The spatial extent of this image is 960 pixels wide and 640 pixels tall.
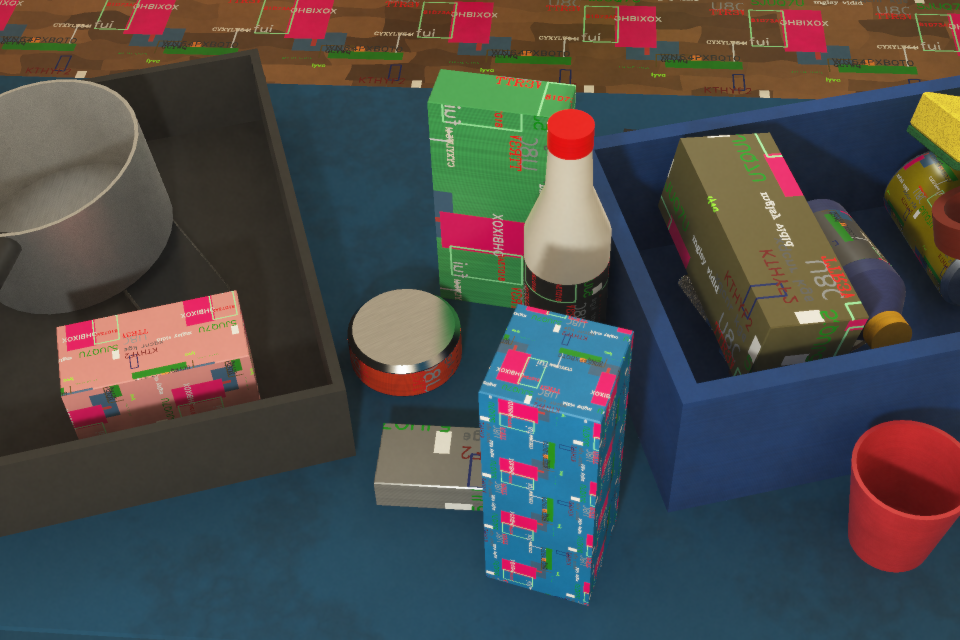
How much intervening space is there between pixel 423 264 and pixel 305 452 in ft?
0.707

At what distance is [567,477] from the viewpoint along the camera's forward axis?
77.4 centimetres

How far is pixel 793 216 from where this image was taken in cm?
93.3

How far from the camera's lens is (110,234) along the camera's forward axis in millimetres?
1012

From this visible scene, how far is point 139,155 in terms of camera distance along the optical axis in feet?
3.352

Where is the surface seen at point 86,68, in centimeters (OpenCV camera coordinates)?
(-78.2, -50.0, 264.5)

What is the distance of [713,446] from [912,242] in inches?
11.37

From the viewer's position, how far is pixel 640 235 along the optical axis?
1073 mm

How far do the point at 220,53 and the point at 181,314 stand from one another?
1824 mm

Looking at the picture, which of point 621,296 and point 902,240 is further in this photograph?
point 902,240

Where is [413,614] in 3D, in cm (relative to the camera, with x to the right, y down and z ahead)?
(-4.4, 19.3, 87.1)

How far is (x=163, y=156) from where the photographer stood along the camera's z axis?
3.871 feet

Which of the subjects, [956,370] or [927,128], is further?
[927,128]

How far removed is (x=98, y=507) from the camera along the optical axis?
924mm

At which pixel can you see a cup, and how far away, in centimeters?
(904, 483), 89.8 centimeters

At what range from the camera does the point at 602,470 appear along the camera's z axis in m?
0.780

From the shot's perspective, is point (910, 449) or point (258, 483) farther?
point (258, 483)

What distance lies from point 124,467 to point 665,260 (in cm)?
45.4
